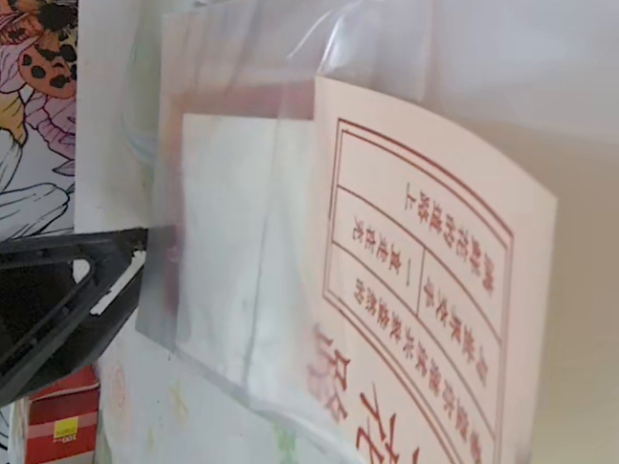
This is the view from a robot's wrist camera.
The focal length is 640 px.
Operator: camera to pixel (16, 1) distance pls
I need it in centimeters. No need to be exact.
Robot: 70 centimeters
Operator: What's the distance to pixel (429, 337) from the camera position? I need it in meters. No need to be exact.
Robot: 0.14 meters
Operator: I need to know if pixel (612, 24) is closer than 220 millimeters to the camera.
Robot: yes
